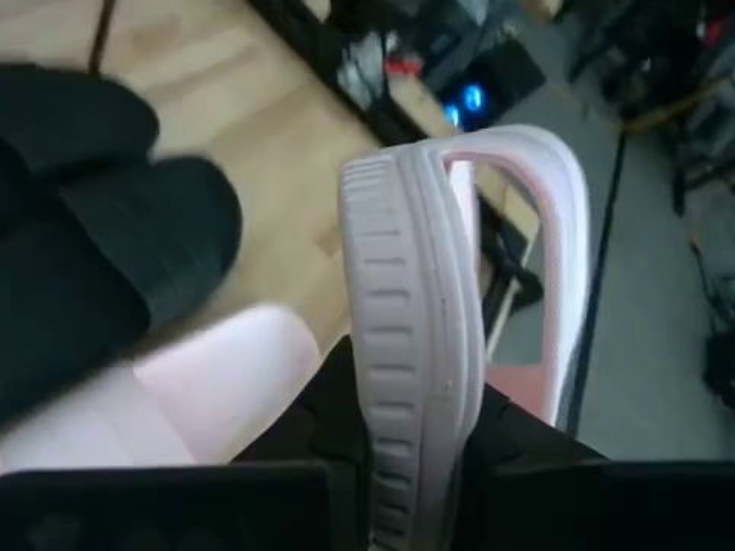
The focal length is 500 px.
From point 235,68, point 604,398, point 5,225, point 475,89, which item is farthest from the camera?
point 604,398

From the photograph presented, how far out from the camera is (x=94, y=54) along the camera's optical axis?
13.82 inches

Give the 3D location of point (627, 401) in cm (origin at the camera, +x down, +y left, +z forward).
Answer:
(59.2, -121.4, 238.1)

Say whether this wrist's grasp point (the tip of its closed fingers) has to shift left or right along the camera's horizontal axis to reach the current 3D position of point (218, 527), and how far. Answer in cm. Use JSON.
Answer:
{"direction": "left", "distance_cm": 1.8}

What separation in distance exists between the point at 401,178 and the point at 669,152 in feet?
16.98

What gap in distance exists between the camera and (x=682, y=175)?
4.31m

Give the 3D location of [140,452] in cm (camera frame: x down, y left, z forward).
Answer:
(9.0, 11.6, 25.1)

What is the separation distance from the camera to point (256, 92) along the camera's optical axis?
558 mm

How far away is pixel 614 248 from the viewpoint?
2981 mm

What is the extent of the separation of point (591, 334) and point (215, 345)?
2.43m

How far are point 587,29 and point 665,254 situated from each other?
198.9 cm

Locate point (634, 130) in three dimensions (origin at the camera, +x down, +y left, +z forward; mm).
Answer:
(-1160, -2137, 4051)

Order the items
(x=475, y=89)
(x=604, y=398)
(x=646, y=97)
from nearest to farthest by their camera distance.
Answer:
(x=475, y=89), (x=604, y=398), (x=646, y=97)

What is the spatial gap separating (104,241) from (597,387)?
2392 mm

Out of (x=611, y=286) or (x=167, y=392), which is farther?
(x=611, y=286)

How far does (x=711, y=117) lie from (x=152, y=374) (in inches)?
191.36

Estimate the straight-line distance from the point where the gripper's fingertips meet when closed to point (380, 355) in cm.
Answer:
3.7

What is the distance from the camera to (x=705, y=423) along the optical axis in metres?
2.73

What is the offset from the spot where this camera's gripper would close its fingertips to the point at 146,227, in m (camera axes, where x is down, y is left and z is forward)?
(-0.046, 0.140, 0.186)

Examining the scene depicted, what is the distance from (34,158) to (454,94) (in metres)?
1.84

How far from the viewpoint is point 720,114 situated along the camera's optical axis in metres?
3.96

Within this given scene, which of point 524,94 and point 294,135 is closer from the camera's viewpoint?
point 294,135

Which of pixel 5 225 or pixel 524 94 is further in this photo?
pixel 524 94

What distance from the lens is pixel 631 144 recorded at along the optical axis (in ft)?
12.85

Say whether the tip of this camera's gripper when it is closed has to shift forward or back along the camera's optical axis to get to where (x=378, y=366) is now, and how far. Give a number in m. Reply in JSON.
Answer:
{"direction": "back", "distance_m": 0.036}

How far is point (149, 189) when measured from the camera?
0.31 meters

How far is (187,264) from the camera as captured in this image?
30.9 centimetres
